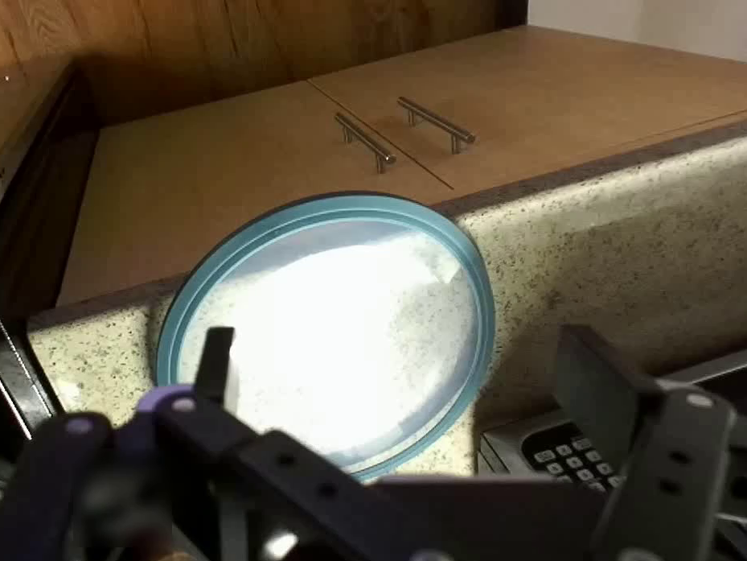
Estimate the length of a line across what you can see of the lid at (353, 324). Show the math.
Real size ≈ 25.6 cm
Edge pixels: (207, 257), (481, 383)
Apparent size = √((481 − 207)² + (383 − 257)²) = 302 px
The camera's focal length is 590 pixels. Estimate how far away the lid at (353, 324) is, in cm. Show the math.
Distance = focal length × real size / apparent size = 590 × 25.6 / 302 = 50.0 cm
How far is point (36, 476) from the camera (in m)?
0.09
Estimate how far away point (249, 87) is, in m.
1.26
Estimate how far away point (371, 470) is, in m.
0.55
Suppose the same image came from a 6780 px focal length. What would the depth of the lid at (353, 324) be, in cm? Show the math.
Distance = focal length × real size / apparent size = 6780 × 25.6 / 302 = 574.7 cm
